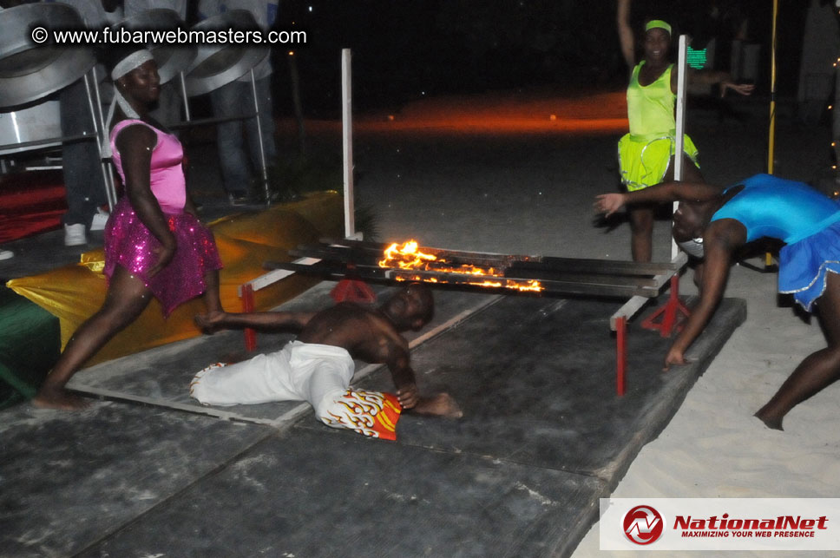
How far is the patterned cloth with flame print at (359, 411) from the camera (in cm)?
372.9
